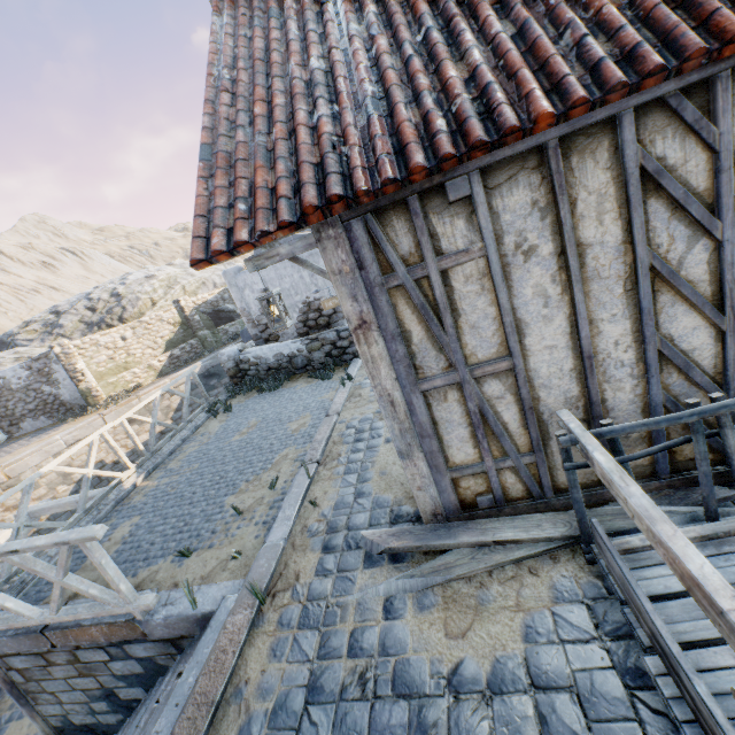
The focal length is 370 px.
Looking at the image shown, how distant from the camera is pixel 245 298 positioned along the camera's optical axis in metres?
10.2

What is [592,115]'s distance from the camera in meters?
2.16

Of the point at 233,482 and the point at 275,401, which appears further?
the point at 275,401

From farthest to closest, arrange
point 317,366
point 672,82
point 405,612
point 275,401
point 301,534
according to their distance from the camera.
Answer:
point 317,366 → point 275,401 → point 301,534 → point 405,612 → point 672,82

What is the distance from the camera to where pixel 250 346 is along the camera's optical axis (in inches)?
453

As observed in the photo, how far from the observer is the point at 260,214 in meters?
2.58

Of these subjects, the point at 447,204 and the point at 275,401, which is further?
the point at 275,401

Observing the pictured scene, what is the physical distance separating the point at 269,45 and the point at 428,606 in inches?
206

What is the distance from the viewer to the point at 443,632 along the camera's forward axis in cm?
264

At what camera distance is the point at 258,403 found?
29.4 feet

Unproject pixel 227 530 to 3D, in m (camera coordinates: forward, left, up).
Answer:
(4.68, 1.78, -2.07)

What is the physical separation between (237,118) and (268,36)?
126 cm

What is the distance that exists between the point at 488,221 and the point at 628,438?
2.06 metres

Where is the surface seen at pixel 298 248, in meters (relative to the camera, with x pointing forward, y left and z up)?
(4.79, 0.91, 1.55)

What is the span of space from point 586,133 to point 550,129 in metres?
0.23

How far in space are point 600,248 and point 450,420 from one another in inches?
64.3

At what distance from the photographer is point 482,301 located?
2.68 meters

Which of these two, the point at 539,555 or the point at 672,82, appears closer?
the point at 672,82

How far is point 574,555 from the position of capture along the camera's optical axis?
2.82m

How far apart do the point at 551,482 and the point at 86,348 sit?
19.9 metres

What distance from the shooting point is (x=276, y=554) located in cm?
388

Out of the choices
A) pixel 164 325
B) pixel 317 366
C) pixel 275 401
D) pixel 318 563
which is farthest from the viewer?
pixel 164 325

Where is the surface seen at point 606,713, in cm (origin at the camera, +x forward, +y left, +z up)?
(197, -129, -186)
